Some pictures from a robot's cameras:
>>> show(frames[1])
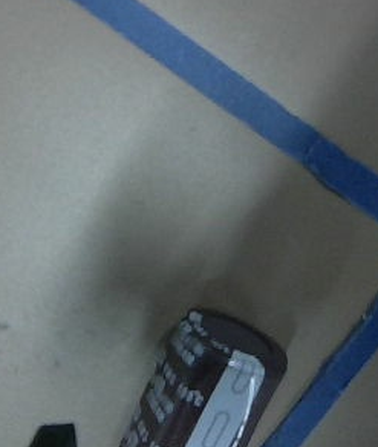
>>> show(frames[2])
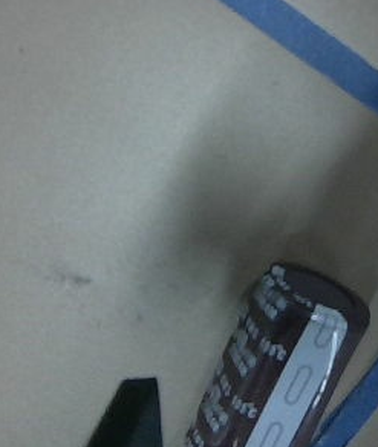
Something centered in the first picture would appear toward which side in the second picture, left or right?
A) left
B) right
B
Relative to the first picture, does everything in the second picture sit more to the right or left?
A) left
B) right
B
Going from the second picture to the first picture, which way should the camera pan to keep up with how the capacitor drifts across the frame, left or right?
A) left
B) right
A
